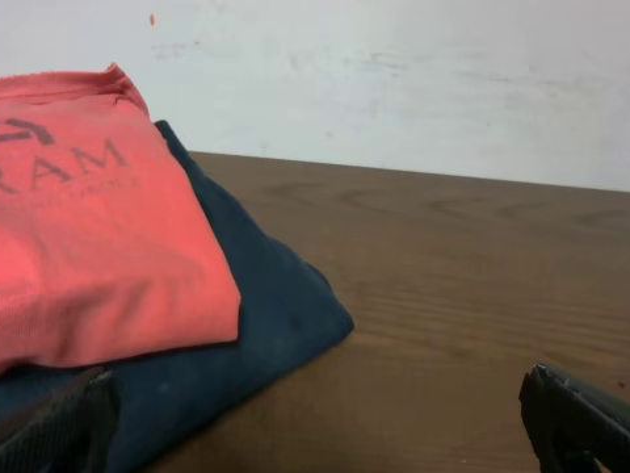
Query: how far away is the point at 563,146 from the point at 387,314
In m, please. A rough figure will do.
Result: 0.42 m
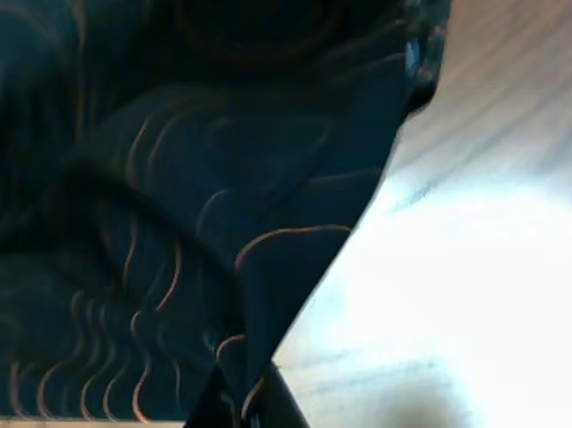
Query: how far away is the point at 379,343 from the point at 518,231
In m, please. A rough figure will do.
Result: 0.10 m
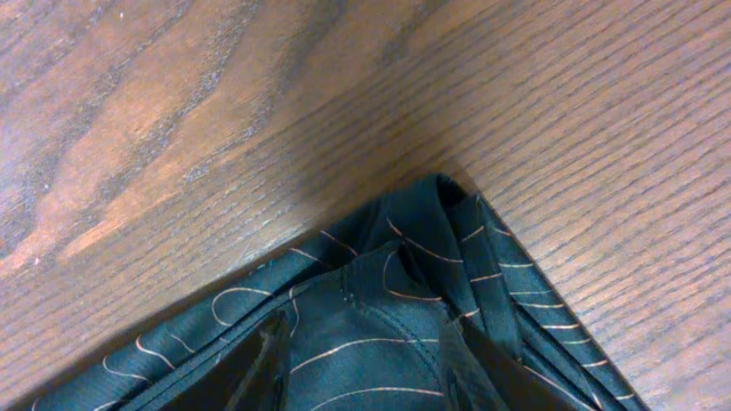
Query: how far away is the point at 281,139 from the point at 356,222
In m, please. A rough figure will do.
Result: 0.04 m
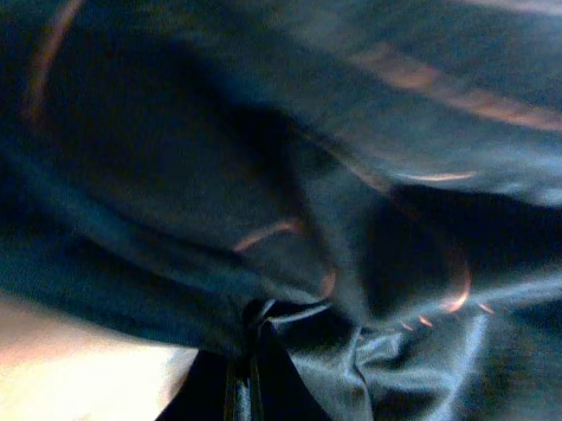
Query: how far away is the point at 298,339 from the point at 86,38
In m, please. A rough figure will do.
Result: 0.09 m
